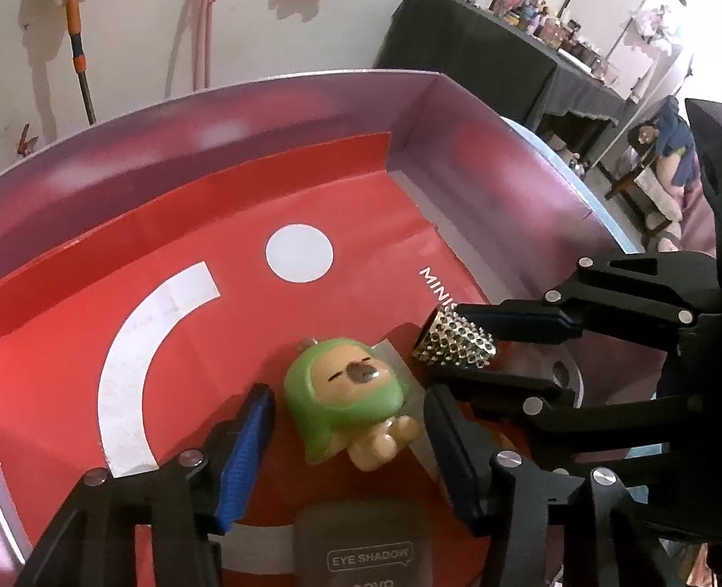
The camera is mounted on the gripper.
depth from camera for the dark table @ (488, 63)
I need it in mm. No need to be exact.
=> 875 millimetres.
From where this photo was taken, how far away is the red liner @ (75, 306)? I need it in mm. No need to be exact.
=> 113 millimetres.
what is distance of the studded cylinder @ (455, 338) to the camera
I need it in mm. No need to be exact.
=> 134 millimetres.
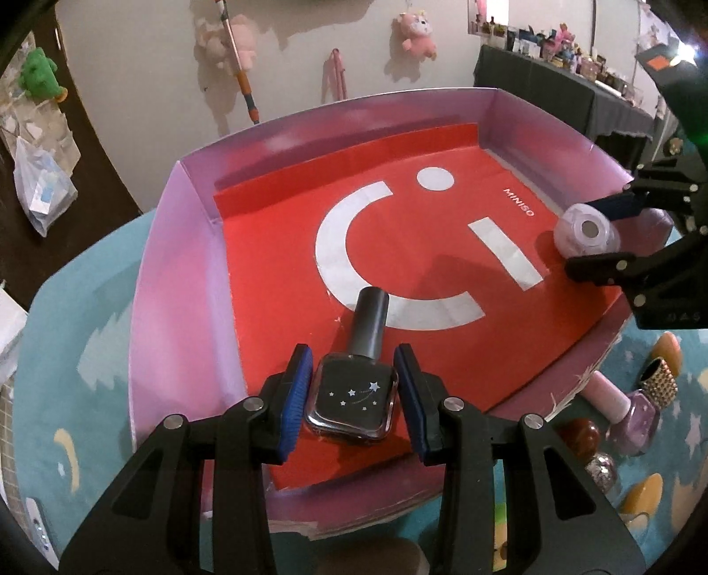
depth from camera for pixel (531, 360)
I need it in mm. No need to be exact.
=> 121 millimetres.
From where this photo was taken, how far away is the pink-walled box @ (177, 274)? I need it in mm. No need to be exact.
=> 126 millimetres.
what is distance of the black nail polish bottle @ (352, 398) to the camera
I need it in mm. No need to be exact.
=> 101 millimetres.
